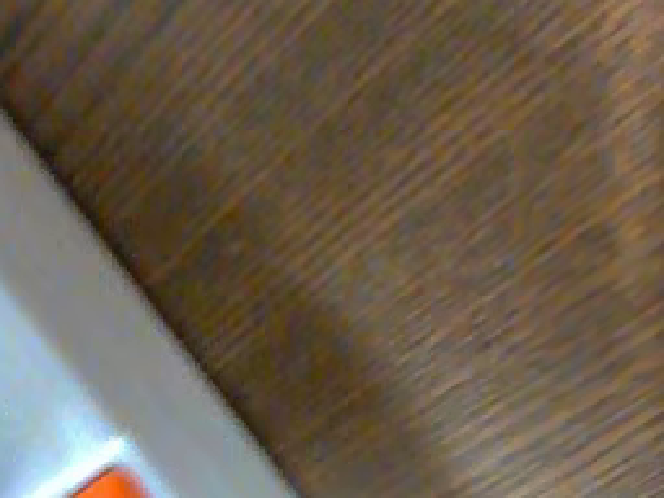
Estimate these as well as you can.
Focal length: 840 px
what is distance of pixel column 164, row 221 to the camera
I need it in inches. It's roughly 4.7 in from the lens.
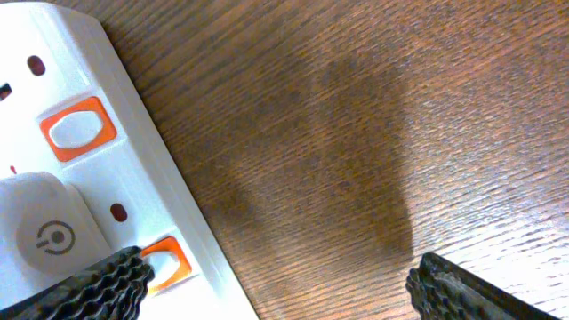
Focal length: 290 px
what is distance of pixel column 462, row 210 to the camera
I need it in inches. It's roughly 3.7 in from the lens.
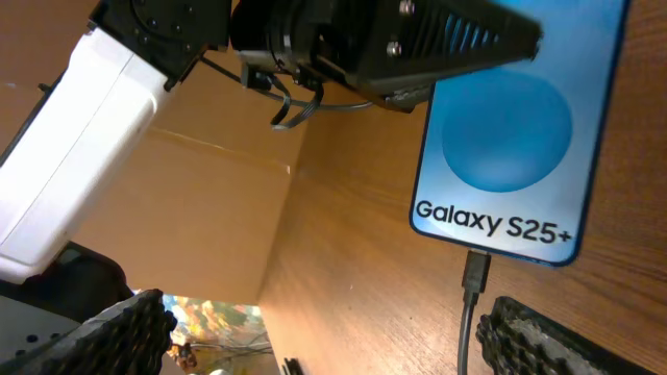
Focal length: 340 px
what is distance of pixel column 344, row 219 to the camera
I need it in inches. It's roughly 22.7 in from the lens.
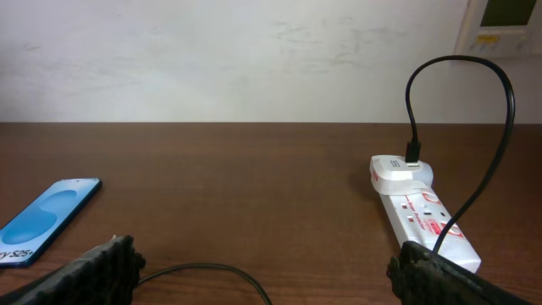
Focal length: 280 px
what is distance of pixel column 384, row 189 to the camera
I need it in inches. It's roughly 13.7 in from the lens.
